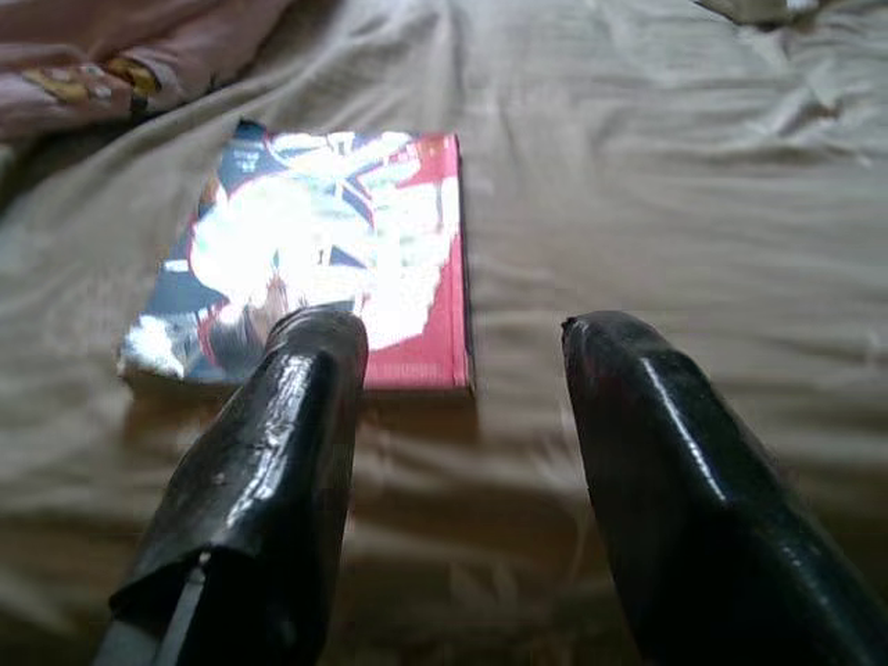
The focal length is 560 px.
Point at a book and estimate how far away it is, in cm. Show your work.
Position in the image: (343, 221)
Endpoints: (169, 252), (462, 259)
Apparent size = sqrt((462 - 169)**2 + (259 - 252)**2) = 293 px
Real size ~ 15.1 cm
Distance from the camera = focal length * real size / apparent size = 560 * 15.1 / 293 = 28.9 cm
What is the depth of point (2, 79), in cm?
34.8
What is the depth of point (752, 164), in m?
0.404
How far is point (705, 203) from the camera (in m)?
0.367
